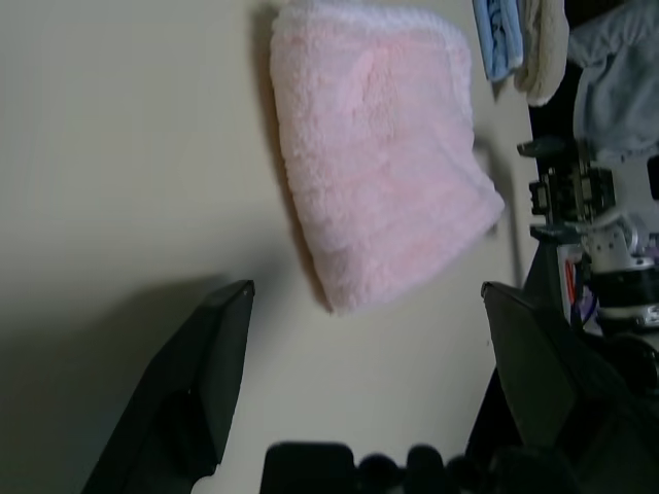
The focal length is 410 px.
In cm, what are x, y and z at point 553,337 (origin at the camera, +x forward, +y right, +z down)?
(8.6, 4.7, 1.8)

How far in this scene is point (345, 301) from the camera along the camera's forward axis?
0.171 metres

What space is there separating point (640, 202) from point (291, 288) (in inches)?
12.92

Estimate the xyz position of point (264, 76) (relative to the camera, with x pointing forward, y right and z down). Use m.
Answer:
(0.155, -0.026, -0.068)

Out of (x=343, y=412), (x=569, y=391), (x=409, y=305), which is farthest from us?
(x=409, y=305)

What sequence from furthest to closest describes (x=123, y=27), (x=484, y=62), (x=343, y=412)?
(x=484, y=62)
(x=343, y=412)
(x=123, y=27)

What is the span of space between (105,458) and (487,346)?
0.385 m

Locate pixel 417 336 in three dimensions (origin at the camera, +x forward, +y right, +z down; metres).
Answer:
(0.262, 0.056, 0.053)

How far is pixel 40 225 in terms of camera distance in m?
0.092

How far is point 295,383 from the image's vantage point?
16.1 centimetres

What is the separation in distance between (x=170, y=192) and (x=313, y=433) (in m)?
0.113

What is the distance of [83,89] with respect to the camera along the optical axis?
10.1 centimetres

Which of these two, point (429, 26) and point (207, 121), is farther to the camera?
point (429, 26)

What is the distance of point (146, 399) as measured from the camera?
0.073 metres

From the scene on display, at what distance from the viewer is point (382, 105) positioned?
0.576ft

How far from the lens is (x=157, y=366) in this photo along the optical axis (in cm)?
8.1

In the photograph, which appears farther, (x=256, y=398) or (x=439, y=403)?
(x=439, y=403)

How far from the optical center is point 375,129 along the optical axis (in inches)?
6.82

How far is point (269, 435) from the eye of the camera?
0.487 feet

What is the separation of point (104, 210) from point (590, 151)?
1.277ft

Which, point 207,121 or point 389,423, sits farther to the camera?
point 389,423

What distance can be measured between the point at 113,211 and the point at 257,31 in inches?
3.60

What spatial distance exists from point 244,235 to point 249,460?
7.8cm
